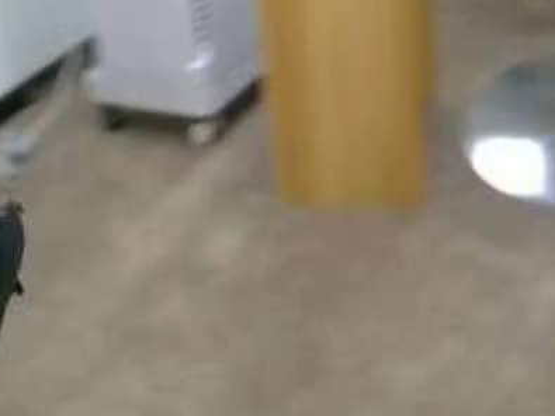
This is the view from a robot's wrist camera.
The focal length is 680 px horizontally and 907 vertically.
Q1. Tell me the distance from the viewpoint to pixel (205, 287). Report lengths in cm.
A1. 100 centimetres

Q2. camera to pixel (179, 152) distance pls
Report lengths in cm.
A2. 134 centimetres

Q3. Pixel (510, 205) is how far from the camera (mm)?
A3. 1046 millimetres

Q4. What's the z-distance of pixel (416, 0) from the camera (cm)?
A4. 97 centimetres

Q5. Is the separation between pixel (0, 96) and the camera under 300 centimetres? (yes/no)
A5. yes

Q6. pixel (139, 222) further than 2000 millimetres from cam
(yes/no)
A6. no

